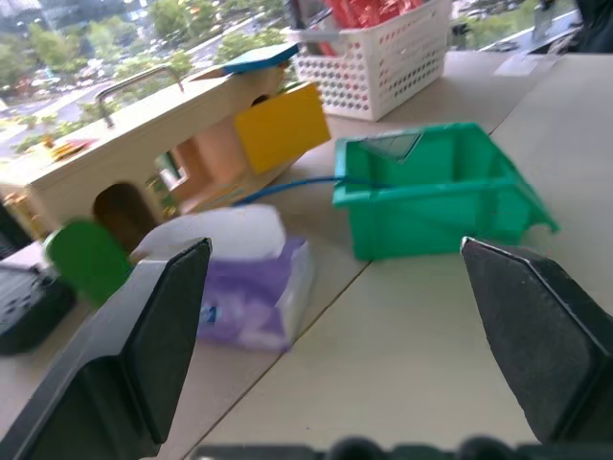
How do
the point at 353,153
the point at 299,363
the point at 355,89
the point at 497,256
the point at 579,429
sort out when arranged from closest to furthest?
the point at 579,429
the point at 497,256
the point at 299,363
the point at 353,153
the point at 355,89

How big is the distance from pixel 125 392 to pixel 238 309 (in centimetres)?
23.2

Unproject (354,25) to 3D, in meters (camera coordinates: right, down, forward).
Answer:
(0.074, -0.313, 0.570)

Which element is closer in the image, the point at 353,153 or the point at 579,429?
the point at 579,429

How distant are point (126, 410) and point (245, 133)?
1.297 ft

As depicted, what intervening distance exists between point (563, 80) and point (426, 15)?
22.5 centimetres

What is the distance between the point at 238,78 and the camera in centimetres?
41.4

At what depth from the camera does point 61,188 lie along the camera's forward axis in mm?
312

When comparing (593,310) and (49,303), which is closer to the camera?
(593,310)

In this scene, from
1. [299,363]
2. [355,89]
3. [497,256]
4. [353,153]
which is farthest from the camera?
[355,89]

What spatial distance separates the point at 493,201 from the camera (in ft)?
0.962

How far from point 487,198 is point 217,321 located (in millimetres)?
231

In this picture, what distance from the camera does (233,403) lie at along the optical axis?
271 millimetres

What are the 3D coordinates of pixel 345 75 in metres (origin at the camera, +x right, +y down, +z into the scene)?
(0.060, -0.237, 0.572)

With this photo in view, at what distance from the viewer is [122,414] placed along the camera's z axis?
0.208 feet

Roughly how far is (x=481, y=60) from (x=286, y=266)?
1.999ft

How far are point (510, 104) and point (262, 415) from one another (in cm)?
54.9

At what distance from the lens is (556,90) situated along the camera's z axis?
53.4 cm

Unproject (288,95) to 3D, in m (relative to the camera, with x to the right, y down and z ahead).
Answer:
(-0.020, -0.155, 0.431)

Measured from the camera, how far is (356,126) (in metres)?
0.601

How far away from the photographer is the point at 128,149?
13.65 inches

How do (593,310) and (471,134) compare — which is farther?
(471,134)

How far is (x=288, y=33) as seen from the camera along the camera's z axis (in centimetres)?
58.7
